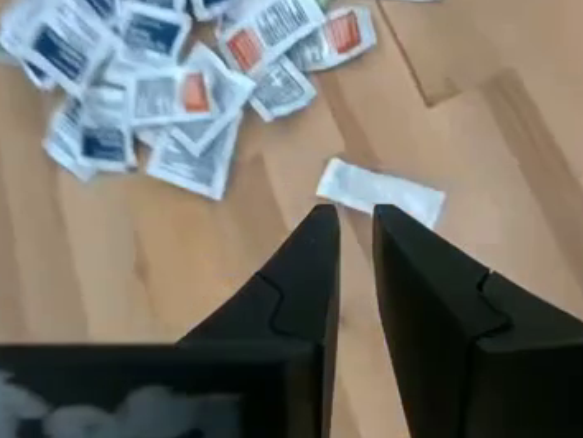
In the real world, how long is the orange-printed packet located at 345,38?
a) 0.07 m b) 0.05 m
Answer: b
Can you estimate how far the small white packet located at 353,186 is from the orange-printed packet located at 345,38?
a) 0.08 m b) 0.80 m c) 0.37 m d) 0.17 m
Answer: a
